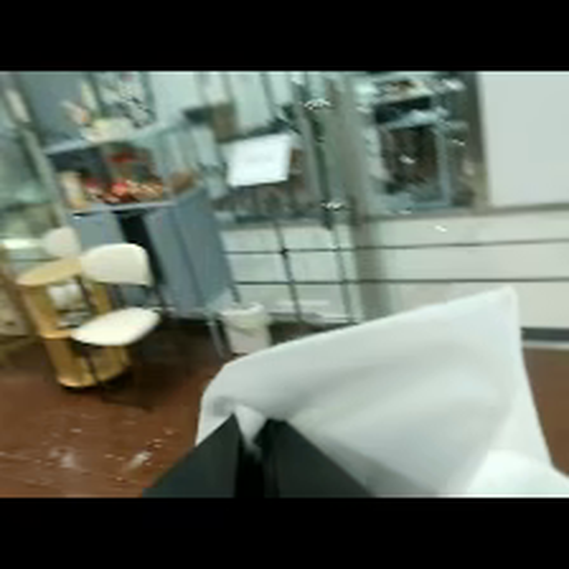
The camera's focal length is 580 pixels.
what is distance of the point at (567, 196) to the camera 100.6 inches.
